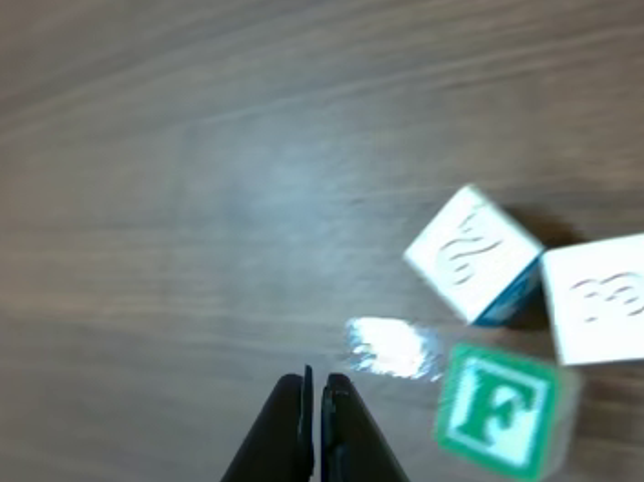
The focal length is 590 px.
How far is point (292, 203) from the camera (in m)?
0.251
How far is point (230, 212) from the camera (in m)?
0.269
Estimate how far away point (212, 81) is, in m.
0.297
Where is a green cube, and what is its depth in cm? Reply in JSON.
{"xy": [498, 409], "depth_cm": 15.8}
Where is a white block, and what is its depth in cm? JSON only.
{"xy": [595, 305], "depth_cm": 15.1}
